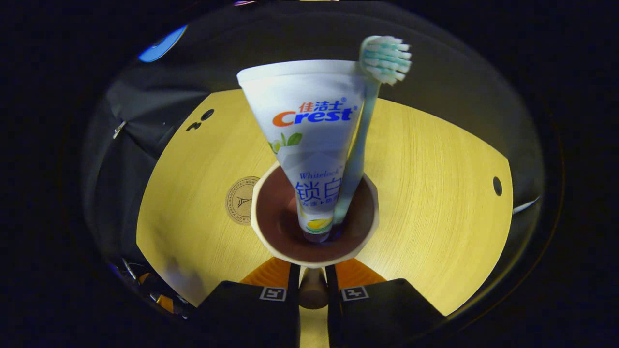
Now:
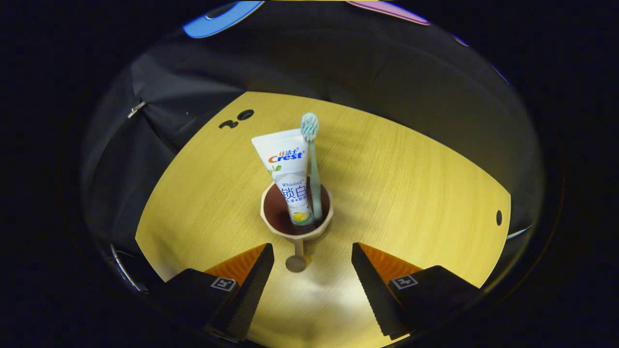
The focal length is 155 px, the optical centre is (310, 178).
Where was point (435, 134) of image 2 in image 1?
[392, 96]
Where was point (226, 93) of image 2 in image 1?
[193, 98]
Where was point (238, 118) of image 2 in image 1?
[201, 119]
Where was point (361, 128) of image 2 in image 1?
hidden
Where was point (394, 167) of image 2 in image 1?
hidden
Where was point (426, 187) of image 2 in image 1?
[381, 155]
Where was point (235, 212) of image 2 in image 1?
[197, 201]
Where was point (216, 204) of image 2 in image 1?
[185, 196]
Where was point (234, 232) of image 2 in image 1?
[197, 218]
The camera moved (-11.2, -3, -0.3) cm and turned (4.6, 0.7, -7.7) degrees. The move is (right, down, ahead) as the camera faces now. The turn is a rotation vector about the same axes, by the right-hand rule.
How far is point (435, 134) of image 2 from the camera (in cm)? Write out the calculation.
In image 1: (392, 96)
Lens distortion: too large to triangulate
Depth ≈ 27.9 cm
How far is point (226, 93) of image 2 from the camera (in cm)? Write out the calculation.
In image 1: (193, 98)
Lens distortion: too large to triangulate
Depth ≈ 45.0 cm
